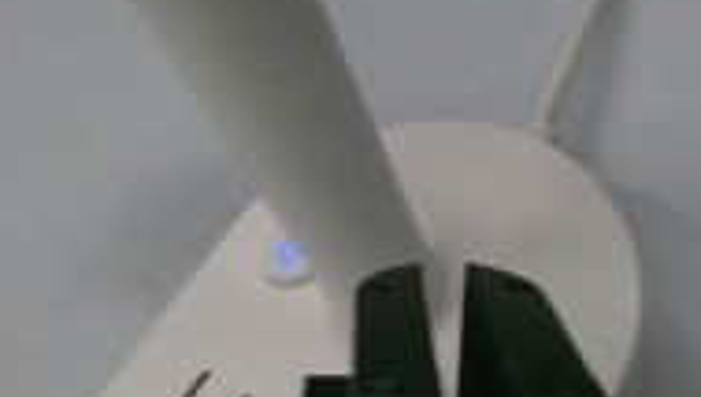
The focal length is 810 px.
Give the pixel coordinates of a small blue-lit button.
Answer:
(287, 257)

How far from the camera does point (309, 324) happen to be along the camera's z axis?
0.170m

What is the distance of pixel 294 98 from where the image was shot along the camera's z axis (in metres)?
0.110

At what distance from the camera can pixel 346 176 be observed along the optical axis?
0.408ft

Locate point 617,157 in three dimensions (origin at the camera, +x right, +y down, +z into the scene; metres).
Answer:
(0.068, -0.010, 0.207)

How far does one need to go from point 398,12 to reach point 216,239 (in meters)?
0.096

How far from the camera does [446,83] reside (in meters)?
0.241

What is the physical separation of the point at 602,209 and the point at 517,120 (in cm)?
6.2

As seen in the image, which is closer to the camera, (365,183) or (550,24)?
(365,183)

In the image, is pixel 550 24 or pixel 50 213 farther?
pixel 50 213

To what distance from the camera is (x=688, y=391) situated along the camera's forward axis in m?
0.165

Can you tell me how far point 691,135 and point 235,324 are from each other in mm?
122

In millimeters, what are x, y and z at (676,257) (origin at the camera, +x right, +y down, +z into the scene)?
(76, 14, 185)

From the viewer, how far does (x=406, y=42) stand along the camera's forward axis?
25.7 cm

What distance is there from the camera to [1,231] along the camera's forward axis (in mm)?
268

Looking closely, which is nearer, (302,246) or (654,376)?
(302,246)

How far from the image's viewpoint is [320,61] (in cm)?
11.0

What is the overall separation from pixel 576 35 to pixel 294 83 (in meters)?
0.139
